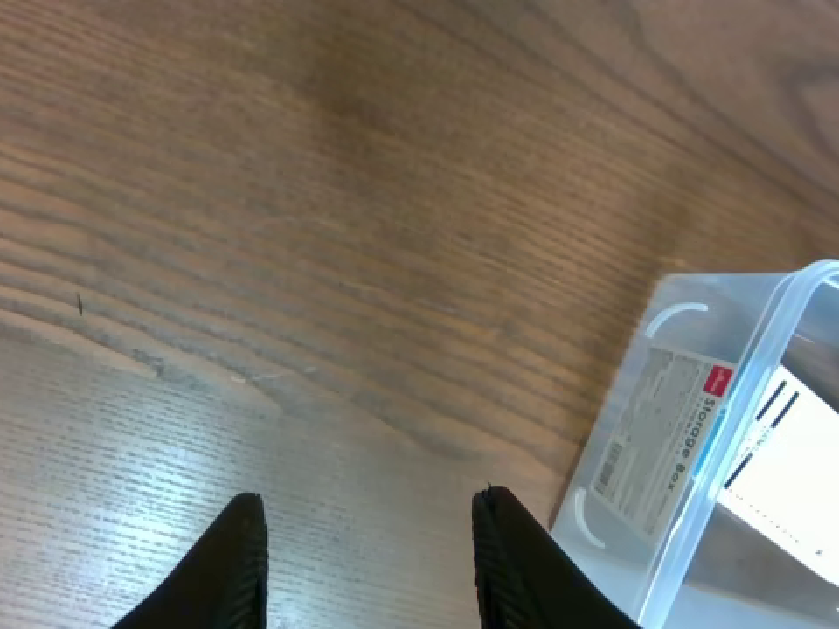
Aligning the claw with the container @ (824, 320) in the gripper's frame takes 9.8 in to the right and 3.0 in down.
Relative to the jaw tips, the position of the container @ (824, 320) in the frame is higher.
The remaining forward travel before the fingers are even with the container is 8.8 in.
